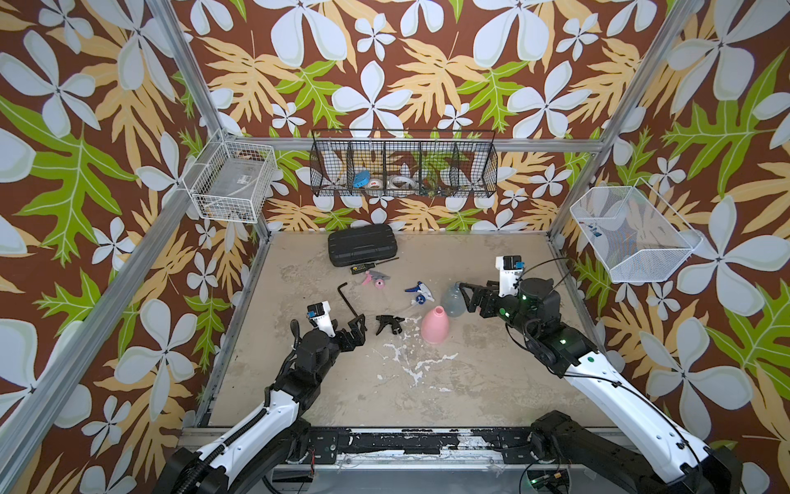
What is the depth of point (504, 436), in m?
0.773
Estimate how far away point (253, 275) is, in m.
1.151
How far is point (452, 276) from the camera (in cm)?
109.8
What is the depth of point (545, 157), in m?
1.009
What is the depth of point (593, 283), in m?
1.027
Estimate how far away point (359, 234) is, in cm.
115.0
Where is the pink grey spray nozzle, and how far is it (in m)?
(379, 278), 1.069 m
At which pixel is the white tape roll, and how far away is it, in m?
(403, 181), 1.005 m
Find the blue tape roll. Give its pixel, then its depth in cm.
(360, 178), 98.9 cm
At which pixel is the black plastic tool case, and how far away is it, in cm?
(366, 243), 111.4 cm
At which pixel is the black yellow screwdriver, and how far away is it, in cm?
(361, 268), 109.7 cm
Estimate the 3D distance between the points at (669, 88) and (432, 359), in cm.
93.5
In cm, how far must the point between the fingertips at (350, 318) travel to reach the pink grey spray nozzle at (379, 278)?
25.6
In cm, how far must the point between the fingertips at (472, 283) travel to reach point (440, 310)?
14.1
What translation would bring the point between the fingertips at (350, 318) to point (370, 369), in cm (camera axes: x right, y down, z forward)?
5.1, 16.3, 6.0
